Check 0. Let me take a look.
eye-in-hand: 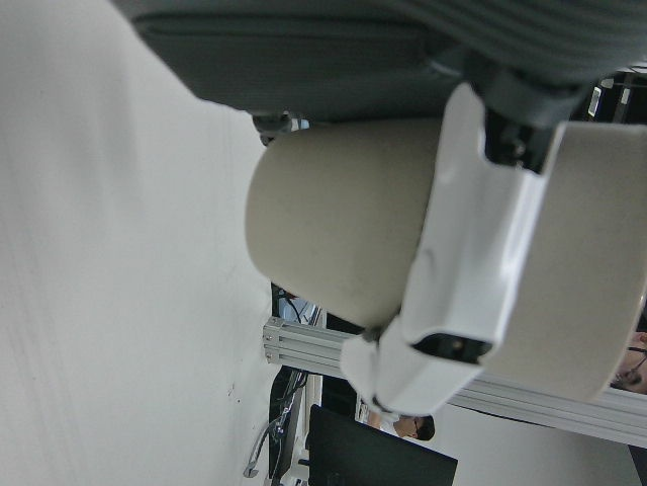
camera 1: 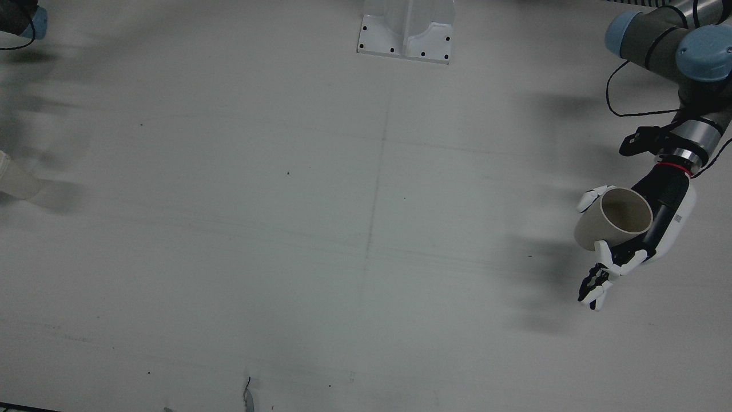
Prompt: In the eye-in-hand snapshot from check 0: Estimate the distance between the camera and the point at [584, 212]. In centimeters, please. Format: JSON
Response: {"result_cm": 9.0}

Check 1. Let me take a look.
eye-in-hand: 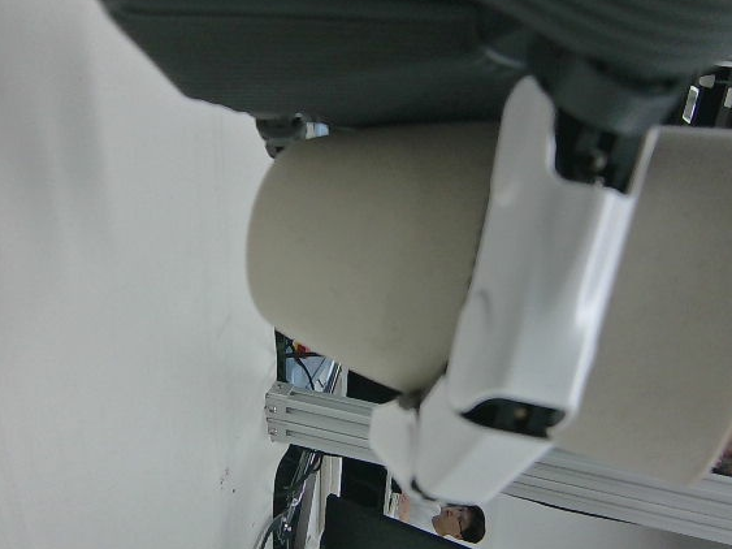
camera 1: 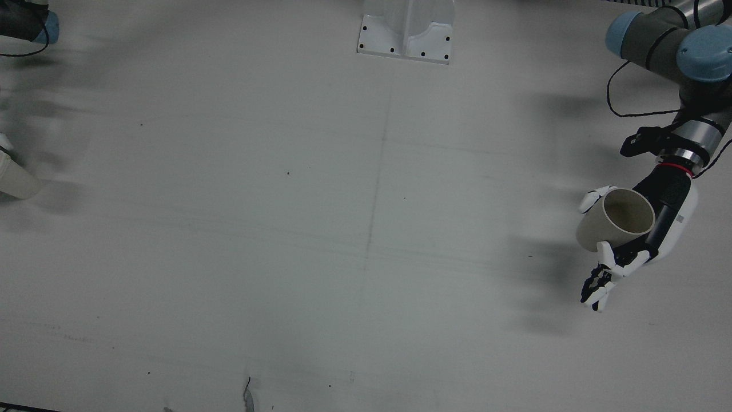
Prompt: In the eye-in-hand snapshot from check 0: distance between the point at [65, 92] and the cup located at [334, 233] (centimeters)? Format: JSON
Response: {"result_cm": 24.8}

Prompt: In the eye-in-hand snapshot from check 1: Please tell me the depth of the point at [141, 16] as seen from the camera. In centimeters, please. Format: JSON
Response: {"result_cm": 8.2}

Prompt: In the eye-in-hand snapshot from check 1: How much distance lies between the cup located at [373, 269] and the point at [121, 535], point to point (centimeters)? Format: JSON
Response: {"result_cm": 41.4}

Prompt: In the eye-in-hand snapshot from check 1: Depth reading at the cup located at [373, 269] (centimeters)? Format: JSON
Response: {"result_cm": 11.0}

